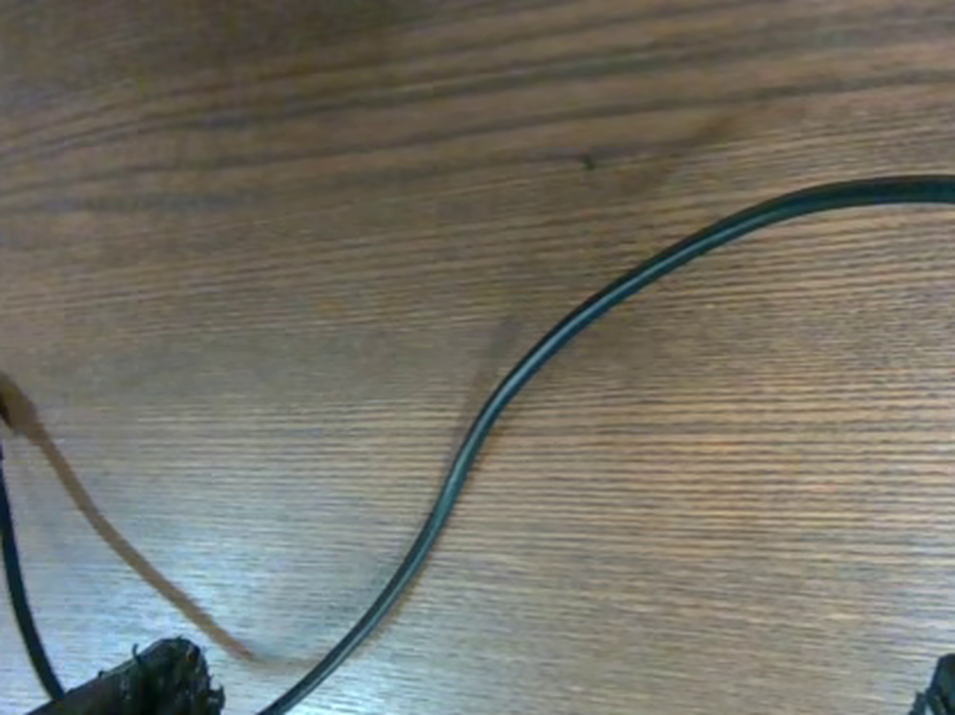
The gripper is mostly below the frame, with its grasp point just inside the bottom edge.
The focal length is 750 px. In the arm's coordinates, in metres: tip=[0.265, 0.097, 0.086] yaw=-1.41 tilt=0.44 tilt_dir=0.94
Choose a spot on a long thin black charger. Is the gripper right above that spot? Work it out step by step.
Long thin black charger: at (502, 394)
Spot straight below the gripper: (696, 510)
Gap right in the picture ≈ -0.051 m
Gap up in the picture ≈ 0.028 m
Picture right, in the arm's axes = (cos(yaw), sin(yaw)) = (cos(-1.41), sin(-1.41)) = (0.160, -0.987)
Picture up, in the arm's axes = (-sin(yaw), cos(yaw)) = (0.987, 0.160)
Move = gap right * picture right + gap up * picture up = -0.051 * (0.160, -0.987) + 0.028 * (0.987, 0.160) = (0.019, 0.055) m
Goal = tip + move = (0.265, 0.097) + (0.019, 0.055) = (0.284, 0.152) m
Length of the move = sqrt(0.019^2 + 0.055^2) = 0.058 m
Lined up (within 0.02 m)? 0.058 >= 0.02, so no
